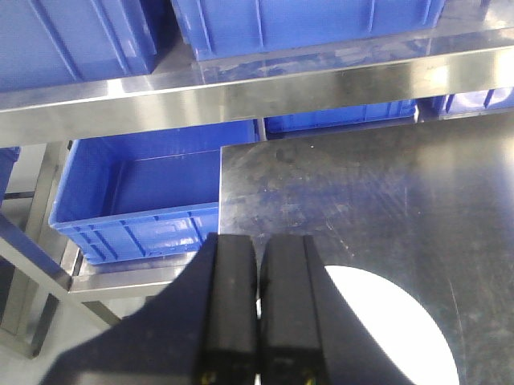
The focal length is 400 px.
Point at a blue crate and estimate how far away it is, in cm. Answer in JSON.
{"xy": [223, 28], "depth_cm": 46.2}
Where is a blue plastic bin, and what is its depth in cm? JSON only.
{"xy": [56, 42], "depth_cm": 44.7}
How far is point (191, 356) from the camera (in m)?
0.063
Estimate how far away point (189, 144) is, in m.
1.109
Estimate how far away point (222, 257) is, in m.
0.105
